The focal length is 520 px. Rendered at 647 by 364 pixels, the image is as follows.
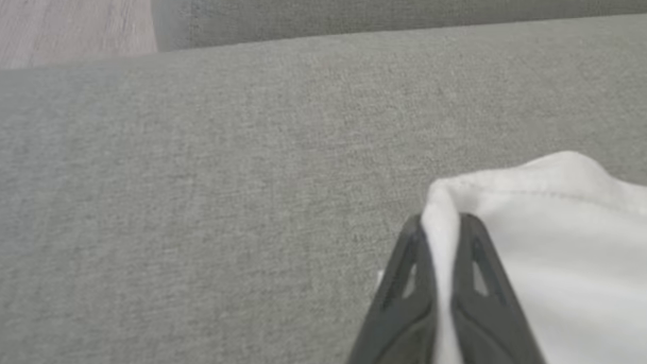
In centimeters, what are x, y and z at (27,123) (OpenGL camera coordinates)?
(-9.5, 1.9, -19.4)

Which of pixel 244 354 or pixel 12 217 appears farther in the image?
pixel 12 217

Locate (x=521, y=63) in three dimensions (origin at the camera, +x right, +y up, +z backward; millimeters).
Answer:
(76, 47, -192)

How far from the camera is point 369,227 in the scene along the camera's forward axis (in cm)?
14.6

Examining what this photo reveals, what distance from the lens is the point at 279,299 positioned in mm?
135

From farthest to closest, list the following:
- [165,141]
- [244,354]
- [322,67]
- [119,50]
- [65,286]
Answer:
1. [119,50]
2. [322,67]
3. [165,141]
4. [65,286]
5. [244,354]

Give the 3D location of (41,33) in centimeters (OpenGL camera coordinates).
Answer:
(-40.1, 21.7, -85.2)

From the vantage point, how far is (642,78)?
17.8cm

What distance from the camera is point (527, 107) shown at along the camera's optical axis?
173mm

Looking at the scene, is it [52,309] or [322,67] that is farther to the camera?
[322,67]

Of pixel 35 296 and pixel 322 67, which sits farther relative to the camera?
pixel 322 67

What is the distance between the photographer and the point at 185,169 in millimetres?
170

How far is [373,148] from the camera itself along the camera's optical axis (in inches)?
6.56

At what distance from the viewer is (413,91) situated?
18.5 cm

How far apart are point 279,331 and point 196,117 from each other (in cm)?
8.7

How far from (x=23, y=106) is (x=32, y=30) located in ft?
2.480

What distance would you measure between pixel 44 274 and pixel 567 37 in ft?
0.656

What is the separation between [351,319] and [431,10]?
26.9 cm

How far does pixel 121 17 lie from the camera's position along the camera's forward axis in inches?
34.21

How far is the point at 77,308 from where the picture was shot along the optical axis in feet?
0.467

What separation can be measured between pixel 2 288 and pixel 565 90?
180 millimetres

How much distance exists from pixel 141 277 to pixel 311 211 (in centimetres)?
4.6

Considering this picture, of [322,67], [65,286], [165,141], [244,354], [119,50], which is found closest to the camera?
[244,354]
